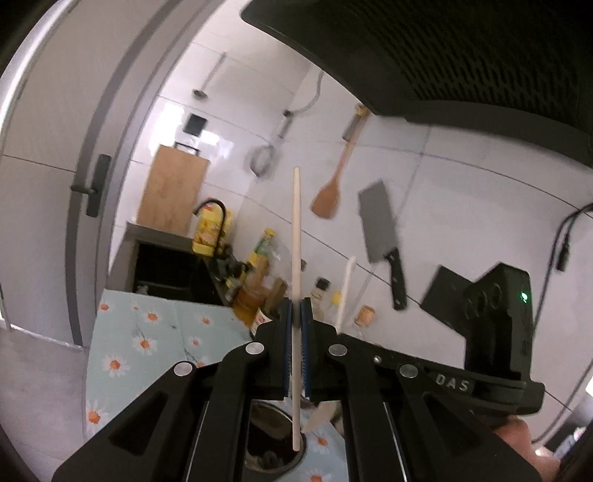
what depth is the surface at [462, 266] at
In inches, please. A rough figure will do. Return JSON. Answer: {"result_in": 13}
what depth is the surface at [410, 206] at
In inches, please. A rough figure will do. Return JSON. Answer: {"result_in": 17}
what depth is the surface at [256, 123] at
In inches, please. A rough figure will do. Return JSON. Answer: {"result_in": 38}
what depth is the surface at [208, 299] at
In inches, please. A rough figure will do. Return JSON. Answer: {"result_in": 32}
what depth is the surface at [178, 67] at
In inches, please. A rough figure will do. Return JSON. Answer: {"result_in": 26}
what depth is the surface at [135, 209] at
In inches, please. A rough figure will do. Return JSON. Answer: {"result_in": 33}
